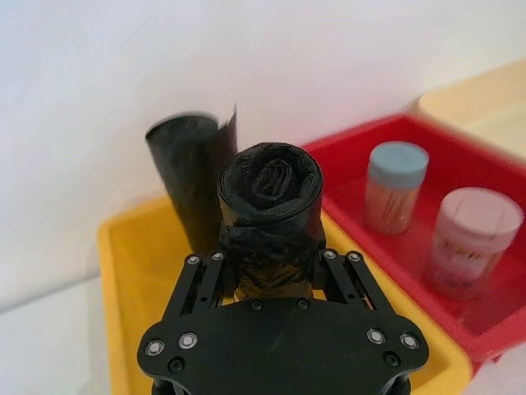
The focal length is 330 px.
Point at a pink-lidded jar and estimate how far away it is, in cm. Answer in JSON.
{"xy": [479, 221], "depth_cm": 25.9}
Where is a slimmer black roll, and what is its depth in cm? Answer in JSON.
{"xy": [269, 188], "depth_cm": 14.6}
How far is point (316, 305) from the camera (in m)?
0.125
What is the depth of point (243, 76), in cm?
33.1
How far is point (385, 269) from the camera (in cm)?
26.3
